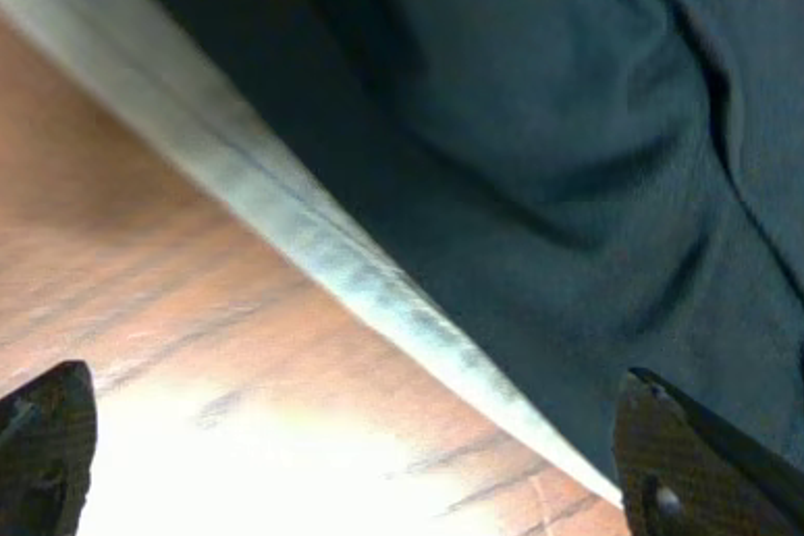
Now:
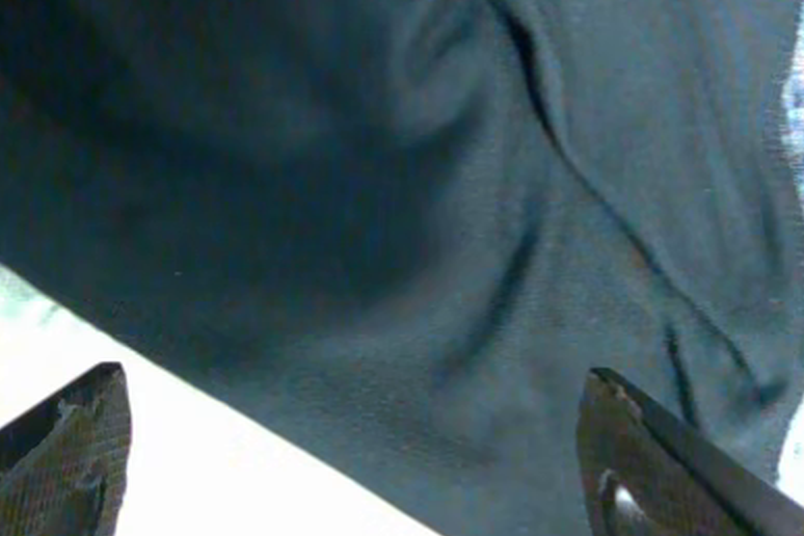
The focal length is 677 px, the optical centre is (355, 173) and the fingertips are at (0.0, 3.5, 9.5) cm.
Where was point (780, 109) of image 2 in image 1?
out of view
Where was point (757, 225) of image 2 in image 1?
out of view
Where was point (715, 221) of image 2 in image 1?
out of view
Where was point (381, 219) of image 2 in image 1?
[578, 206]
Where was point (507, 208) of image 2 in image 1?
[685, 219]
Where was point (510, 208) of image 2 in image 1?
[687, 219]
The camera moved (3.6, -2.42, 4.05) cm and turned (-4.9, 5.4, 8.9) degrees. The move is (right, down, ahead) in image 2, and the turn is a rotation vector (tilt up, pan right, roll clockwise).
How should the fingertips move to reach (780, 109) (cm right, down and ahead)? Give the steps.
In image 1: out of view, so can't triangulate
Depth ≈ 17.9 cm
Right of the camera ≈ 11.4 cm
Down from the camera ≈ -1.7 cm
Offset = (right, down, depth) - fingertips = (11.4, -1.7, 17.9) - (0.0, 3.5, 9.5) = (11.4, -5.2, 8.4) cm
If I closed now, would that point be between the fingertips? no
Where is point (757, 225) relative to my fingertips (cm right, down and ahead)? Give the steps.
In image 1: out of view, so can't triangulate
Depth ≈ 17.6 cm
Right of the camera ≈ 10.6 cm
Down from the camera ≈ 1.4 cm
Offset = (right, down, depth) - fingertips = (10.6, 1.4, 17.6) - (0.0, 3.5, 9.5) = (10.6, -2.1, 8.1) cm
If I closed now, would that point be between the fingertips? no
